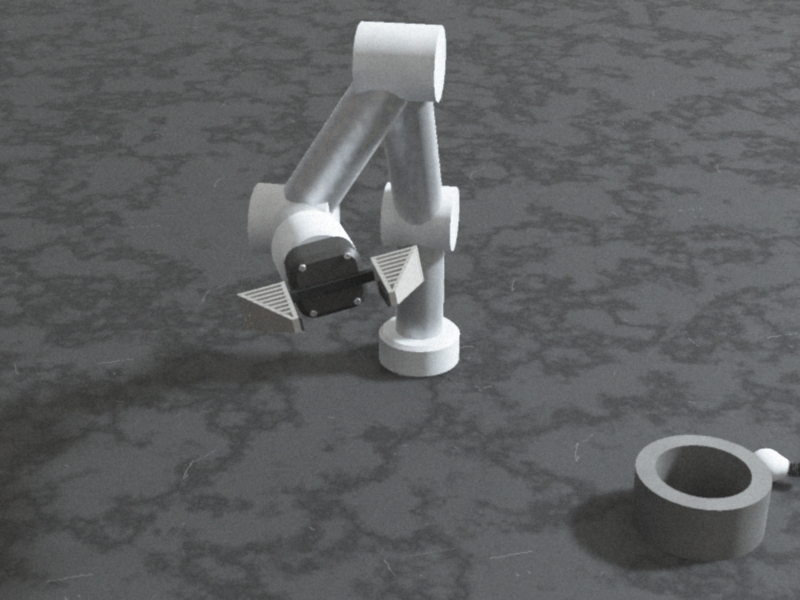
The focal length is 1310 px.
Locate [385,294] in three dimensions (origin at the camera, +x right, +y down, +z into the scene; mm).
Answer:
(-10, -4, 916)

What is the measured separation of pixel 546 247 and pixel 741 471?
539mm

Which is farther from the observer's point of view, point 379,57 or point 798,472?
point 798,472

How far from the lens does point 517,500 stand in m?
1.091

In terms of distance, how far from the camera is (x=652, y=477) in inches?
40.84

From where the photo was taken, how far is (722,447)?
1.077m

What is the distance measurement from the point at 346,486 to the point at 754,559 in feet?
1.101

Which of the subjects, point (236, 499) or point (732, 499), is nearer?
point (732, 499)

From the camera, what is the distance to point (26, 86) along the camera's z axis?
2112 millimetres

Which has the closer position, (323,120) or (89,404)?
(89,404)

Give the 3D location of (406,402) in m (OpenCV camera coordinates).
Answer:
(0.006, 0.096, 1.232)

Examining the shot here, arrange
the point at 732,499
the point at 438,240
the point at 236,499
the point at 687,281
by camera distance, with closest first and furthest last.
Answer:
1. the point at 732,499
2. the point at 236,499
3. the point at 438,240
4. the point at 687,281

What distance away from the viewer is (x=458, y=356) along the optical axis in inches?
51.12

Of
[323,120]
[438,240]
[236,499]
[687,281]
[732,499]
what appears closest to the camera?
[732,499]

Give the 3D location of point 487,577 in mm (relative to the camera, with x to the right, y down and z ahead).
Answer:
(67, 211, 1001)

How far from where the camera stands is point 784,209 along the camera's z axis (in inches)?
65.40

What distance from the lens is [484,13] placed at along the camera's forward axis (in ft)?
8.356

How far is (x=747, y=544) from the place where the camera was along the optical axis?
102.3cm

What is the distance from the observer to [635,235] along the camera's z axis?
1586 mm

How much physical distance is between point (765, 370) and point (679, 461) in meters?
0.250

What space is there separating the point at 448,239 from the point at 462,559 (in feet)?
1.052

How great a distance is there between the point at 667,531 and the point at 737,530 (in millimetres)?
53

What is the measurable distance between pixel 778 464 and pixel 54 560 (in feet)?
1.950
